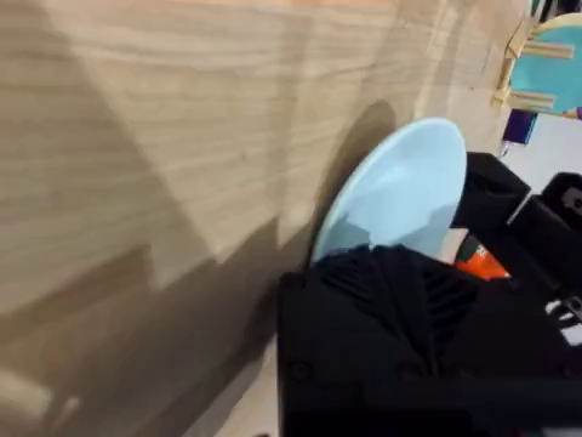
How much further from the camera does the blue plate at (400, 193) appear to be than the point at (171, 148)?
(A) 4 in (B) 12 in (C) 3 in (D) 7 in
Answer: A
